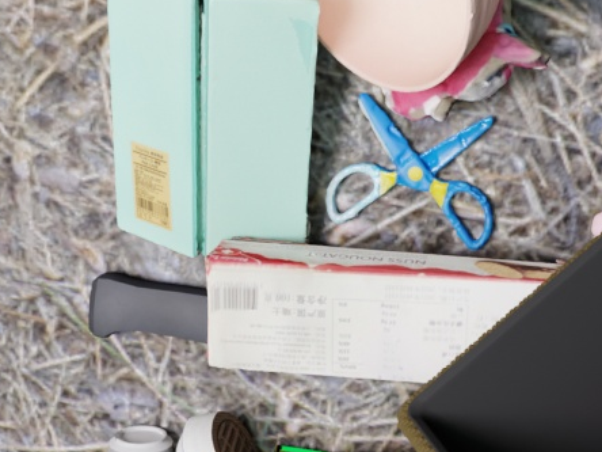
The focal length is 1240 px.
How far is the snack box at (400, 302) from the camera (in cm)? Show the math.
Opposite edges: (205, 257), (543, 282)
Real span across the line of sight ≈ 21.1 cm
Span in the image = √((543 − 205)² + (282 − 257)²) = 339 px
Distance = focal length × real span ÷ span in the image = 1240 × 21.1 ÷ 339 = 77.2 cm
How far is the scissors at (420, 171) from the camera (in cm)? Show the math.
Opposite edges: (327, 187), (495, 217)
Real span across the line of sight ≈ 11.0 cm
Span in the image = √((495 − 327)² + (217 − 187)²) = 171 px
Distance = focal length × real span ÷ span in the image = 1240 × 11.0 ÷ 171 = 79.8 cm
